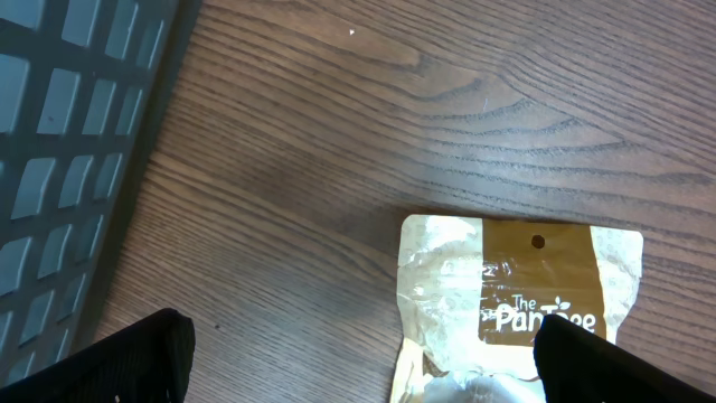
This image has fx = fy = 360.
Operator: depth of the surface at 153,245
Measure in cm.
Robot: Around 25.0 cm.
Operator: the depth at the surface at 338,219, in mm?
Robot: Around 237 mm.
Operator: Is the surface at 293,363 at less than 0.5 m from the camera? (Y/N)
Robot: Y.
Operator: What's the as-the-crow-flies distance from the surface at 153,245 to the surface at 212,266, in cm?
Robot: Around 4.4 cm.
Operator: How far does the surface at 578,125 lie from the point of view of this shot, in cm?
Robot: Around 21.8 cm.
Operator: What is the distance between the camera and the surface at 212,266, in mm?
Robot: Around 249 mm.
